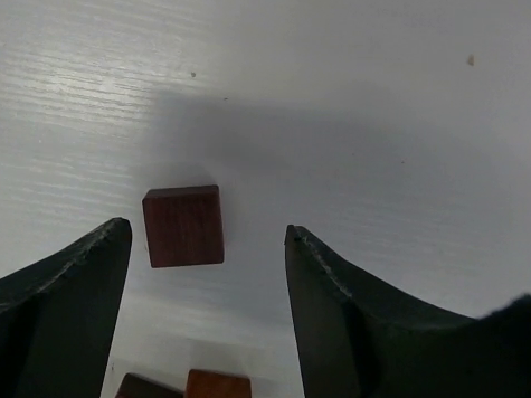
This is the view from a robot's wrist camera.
the dark reddish-brown block at (183, 218) lateral offset: left by 0.01 meters
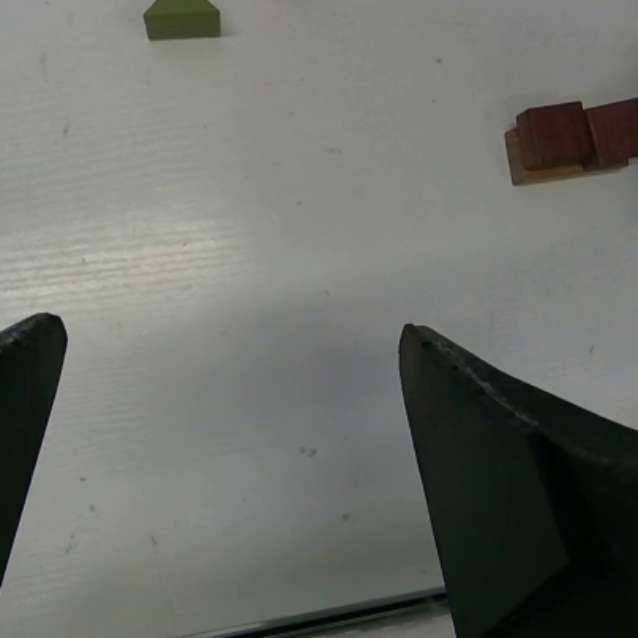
the olive-green triangle lateral offset: left by 0.03 meters
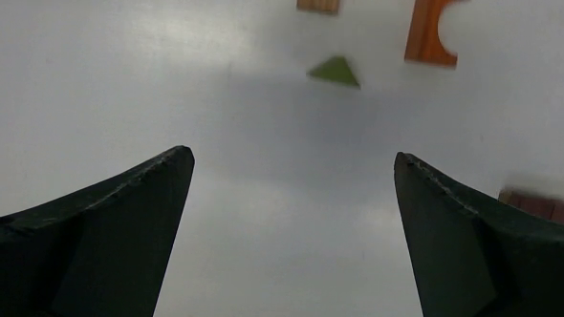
the olive-green triangle lateral offset: right by 0.03 meters
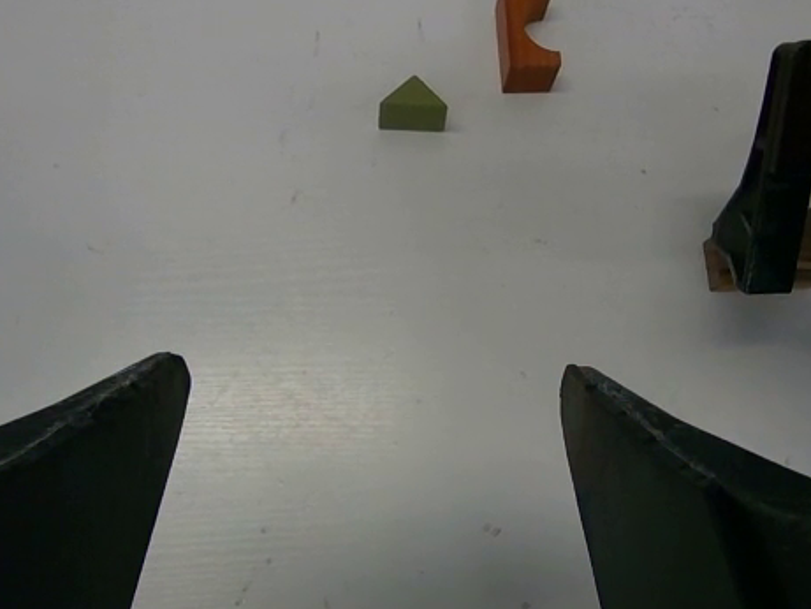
the brown block at (528, 67) lateral offset: right by 0.08 meters
